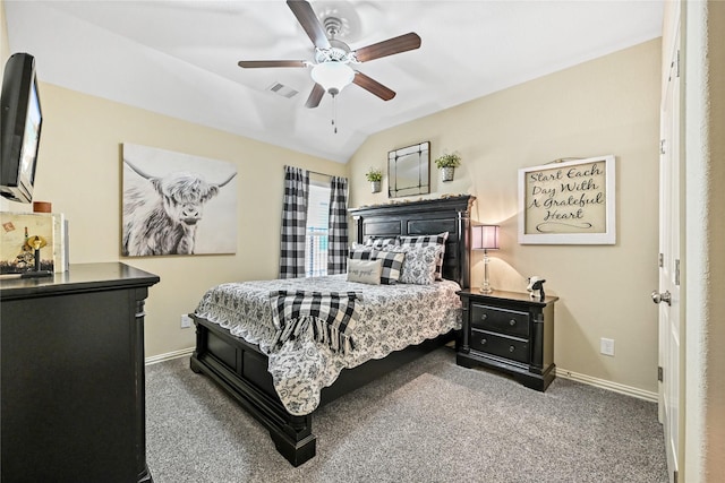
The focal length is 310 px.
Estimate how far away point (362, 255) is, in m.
3.551
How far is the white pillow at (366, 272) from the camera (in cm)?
319.5
